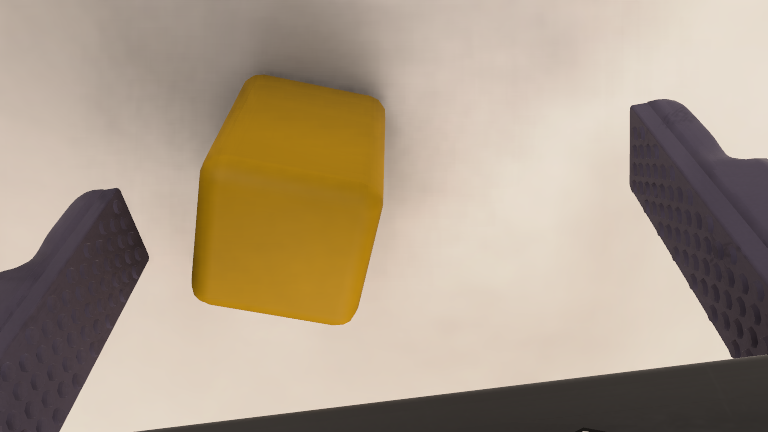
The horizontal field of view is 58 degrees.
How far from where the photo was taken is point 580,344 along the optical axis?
0.229 meters

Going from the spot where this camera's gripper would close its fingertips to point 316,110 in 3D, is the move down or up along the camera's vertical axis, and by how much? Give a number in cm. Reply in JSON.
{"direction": "up", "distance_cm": 1.9}

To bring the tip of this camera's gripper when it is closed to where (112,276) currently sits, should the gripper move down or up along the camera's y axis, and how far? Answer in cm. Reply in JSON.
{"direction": "down", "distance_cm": 1.9}

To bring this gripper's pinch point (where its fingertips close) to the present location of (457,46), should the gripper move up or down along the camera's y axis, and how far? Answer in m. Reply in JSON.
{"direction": "up", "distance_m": 0.037}

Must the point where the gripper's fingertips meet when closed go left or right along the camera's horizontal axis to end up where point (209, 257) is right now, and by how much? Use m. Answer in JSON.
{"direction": "left", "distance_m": 0.034}

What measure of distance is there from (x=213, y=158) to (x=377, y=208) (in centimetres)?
3.4

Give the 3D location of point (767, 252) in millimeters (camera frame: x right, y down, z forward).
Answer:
(53, 5, 95)

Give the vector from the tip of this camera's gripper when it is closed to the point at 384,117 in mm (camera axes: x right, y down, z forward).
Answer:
(3, -19, 23)

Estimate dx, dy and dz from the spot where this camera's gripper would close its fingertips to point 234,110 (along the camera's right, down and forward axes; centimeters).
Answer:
(-3.2, -1.8, 0.5)

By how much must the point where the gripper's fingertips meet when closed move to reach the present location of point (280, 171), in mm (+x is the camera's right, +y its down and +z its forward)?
(-18, -2, -15)

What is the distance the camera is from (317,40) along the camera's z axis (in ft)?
0.577

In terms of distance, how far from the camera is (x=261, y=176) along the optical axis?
13.6 cm

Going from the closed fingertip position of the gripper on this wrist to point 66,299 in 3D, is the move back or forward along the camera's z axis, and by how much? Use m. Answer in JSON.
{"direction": "back", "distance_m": 0.027}

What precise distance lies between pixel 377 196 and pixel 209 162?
0.112 ft

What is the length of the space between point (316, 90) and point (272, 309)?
0.190 ft

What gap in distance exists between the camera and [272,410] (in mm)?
247

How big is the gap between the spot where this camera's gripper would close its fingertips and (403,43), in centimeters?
4.5

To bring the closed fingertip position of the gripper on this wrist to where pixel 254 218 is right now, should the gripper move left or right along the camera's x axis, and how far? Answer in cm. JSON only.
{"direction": "left", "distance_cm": 2.4}

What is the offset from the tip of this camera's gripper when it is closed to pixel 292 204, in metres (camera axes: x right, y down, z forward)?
(-0.016, 0.004, -0.015)

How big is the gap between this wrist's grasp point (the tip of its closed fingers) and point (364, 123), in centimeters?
1.9
